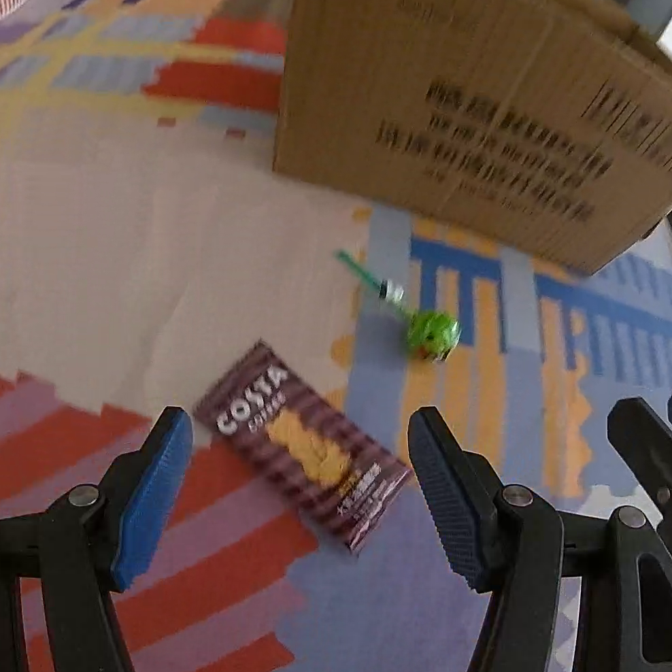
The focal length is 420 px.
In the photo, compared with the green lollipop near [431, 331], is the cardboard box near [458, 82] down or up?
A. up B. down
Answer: A
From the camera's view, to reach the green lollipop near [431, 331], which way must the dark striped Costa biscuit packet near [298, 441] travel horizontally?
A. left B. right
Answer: B
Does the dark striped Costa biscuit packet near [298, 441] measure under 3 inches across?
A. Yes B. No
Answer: A
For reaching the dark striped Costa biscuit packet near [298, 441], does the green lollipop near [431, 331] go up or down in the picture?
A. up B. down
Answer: B
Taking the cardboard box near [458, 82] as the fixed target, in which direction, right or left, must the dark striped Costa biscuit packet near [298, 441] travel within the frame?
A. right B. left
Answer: A
